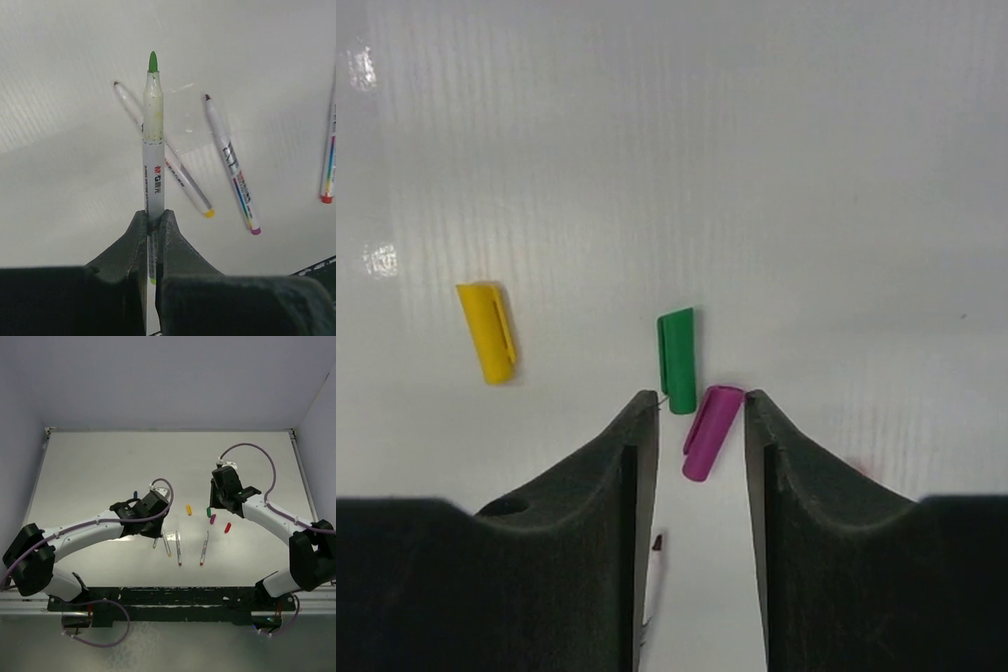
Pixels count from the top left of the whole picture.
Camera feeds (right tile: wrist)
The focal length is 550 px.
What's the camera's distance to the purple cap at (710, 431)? ~21.7 centimeters
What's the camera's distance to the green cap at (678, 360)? ~21.2 centimeters
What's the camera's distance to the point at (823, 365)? ~21.4 centimeters
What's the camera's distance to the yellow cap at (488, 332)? ~22.1 centimeters
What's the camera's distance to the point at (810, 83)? ~19.5 centimeters
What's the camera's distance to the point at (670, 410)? ~22.6 centimeters
